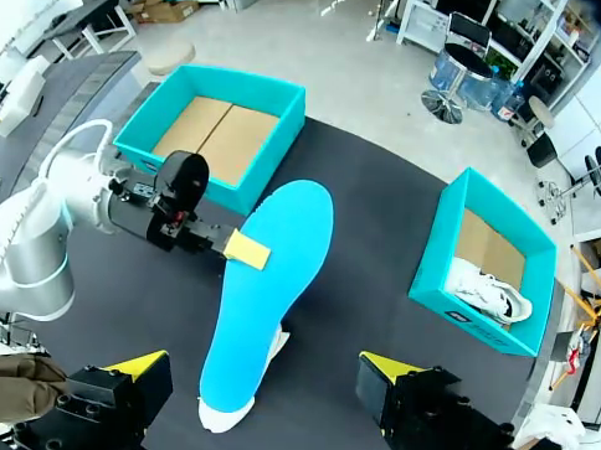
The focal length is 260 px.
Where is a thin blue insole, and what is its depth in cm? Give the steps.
Position in the image: (293, 222)
Opposite edges: (225, 275), (288, 308)
Size in the image = √((288 - 225)² + (308 - 275)²) = 71 px
Real size ≈ 6.7 cm
Depth = focal length × real size / size in the image = 260 × 6.7 / 71 = 24.5 cm
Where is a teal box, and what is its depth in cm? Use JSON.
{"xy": [473, 192], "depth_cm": 46.0}
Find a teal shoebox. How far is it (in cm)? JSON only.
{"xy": [239, 118], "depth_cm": 63.4}
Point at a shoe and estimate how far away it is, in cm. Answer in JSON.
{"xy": [476, 288], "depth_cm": 40.4}
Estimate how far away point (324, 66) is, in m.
1.603
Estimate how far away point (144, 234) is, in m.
0.243
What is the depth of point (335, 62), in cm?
160.3
